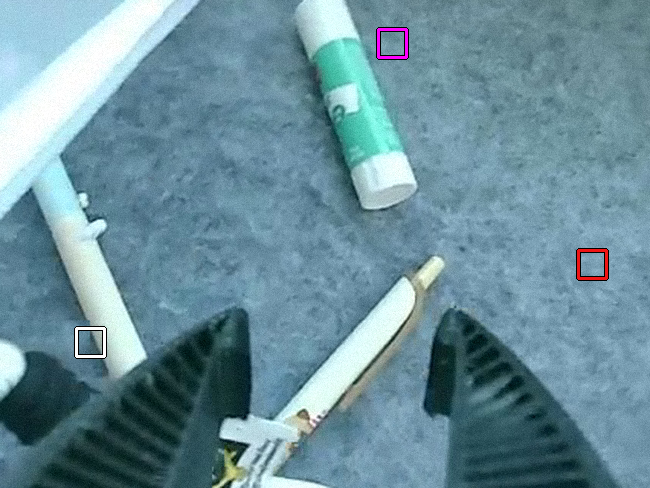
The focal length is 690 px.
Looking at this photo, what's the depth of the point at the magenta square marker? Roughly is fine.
27cm
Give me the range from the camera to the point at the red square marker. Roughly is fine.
25cm
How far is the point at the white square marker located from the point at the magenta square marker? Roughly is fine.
16cm
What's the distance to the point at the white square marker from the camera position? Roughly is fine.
22cm
